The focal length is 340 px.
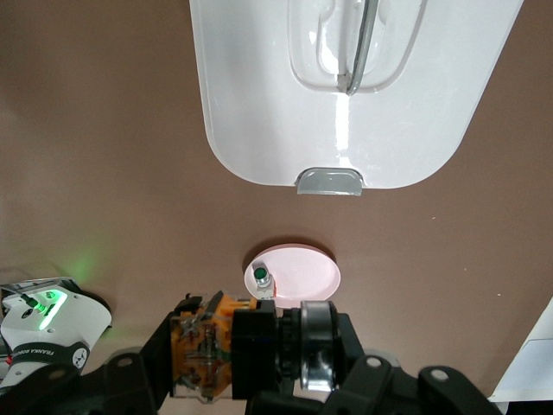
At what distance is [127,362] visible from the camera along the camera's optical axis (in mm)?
111

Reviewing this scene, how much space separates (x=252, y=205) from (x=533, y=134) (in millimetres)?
419

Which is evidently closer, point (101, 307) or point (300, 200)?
point (300, 200)

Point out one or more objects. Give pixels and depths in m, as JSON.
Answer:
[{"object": "orange switch", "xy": [200, 351], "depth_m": 0.131}]

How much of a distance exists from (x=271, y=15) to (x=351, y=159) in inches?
5.49

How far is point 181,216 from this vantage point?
1.845ft

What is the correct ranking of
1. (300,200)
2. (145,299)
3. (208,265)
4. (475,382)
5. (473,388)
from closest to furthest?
(473,388) < (300,200) < (208,265) < (145,299) < (475,382)

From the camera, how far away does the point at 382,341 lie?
82.3cm

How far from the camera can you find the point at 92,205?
0.548m

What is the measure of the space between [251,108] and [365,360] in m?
0.226

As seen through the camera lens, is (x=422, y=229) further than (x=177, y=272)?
No

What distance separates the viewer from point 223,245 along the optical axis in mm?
607

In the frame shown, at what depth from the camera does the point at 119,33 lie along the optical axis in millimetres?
383

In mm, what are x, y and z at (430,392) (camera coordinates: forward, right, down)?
(98, 45, 54)

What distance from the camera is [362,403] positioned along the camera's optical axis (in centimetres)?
8.5

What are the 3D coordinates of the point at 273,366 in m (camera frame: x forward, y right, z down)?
(0.129, -0.002, 0.060)

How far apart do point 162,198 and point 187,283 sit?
21.6cm

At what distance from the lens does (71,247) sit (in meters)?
0.612
